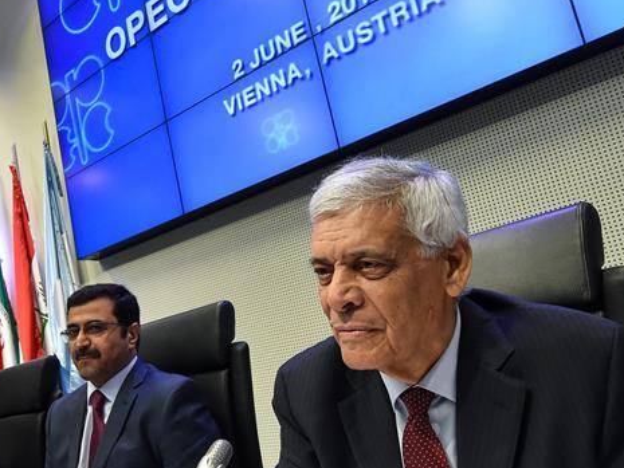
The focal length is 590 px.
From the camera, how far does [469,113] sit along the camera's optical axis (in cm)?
272

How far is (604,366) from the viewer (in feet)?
3.24

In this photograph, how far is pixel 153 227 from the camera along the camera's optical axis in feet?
11.3

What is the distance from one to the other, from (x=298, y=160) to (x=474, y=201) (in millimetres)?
834

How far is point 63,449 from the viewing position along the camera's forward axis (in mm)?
1900

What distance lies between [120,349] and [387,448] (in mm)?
1262

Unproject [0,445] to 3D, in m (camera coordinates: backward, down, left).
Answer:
(-2.36, 0.94, 1.38)

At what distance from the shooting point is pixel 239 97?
318 cm

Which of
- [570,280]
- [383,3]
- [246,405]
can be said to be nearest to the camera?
[570,280]

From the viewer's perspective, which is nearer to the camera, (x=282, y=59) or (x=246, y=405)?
(x=246, y=405)

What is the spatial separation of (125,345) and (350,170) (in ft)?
4.11

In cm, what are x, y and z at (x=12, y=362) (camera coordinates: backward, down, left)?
(-420, 99, 231)

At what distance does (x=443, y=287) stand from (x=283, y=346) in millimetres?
2016

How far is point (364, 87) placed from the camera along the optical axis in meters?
2.82

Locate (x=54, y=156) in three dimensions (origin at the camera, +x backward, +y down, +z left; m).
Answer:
(-4.42, -0.61, 2.00)

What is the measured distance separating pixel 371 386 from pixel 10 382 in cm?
203

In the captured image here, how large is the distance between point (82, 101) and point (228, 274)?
171cm

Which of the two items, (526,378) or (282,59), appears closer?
(526,378)

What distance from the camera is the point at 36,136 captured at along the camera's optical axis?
458cm

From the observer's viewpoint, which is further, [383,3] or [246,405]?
[383,3]

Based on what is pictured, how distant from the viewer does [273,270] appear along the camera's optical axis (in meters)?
3.13

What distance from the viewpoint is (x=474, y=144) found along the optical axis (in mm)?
2699

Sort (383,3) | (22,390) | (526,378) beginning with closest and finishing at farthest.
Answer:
(526,378), (22,390), (383,3)
